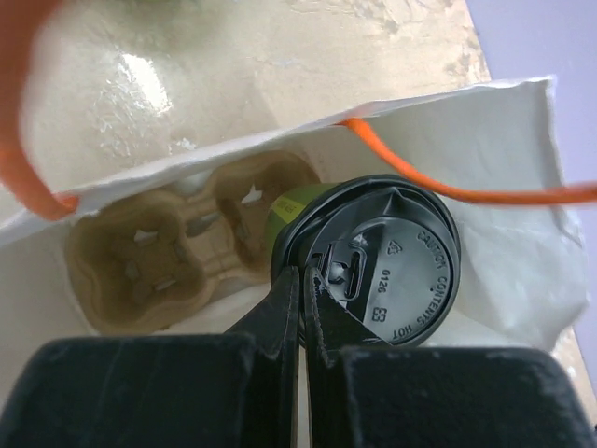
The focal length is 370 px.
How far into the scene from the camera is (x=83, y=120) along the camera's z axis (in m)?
0.305

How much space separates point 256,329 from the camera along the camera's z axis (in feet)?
0.275

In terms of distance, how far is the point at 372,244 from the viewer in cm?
16.1

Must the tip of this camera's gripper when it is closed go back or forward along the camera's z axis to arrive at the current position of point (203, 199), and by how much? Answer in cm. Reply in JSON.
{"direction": "forward", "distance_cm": 15.8}

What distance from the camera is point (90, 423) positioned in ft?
0.097

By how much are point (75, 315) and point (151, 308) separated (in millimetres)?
72

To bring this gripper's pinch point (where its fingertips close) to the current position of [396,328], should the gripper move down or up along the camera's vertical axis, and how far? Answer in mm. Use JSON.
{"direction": "down", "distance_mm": 27}

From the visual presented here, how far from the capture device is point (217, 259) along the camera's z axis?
1.043 feet

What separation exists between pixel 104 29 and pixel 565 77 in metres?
0.448

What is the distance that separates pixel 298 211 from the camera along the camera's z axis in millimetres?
161

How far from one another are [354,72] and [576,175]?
0.899 ft

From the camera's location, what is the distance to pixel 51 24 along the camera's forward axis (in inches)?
11.45

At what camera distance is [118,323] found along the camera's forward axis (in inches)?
11.55

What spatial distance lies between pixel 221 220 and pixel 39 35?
0.204 metres

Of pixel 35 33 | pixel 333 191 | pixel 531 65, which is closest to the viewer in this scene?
pixel 333 191

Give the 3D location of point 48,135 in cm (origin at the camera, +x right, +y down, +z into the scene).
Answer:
(-21.2, -7.7, 29.8)

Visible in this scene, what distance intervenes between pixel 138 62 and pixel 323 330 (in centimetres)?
32.2

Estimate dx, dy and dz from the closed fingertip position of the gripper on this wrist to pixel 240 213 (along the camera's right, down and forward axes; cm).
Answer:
(-5.6, -3.2, 17.2)

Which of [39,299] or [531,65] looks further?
[531,65]

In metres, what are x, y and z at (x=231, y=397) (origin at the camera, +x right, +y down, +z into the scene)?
(-0.006, 0.015, 0.032)

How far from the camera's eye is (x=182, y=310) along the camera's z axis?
1.021 ft

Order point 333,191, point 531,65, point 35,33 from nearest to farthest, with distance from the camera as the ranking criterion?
point 333,191, point 35,33, point 531,65

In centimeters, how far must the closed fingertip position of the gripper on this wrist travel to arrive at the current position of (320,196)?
3.4

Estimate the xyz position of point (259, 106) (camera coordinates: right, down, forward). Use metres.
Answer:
(-0.044, -0.118, 0.351)

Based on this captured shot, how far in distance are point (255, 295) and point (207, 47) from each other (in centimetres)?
23.1

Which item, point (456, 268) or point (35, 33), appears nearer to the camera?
point (456, 268)

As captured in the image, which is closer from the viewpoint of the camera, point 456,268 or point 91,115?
point 456,268
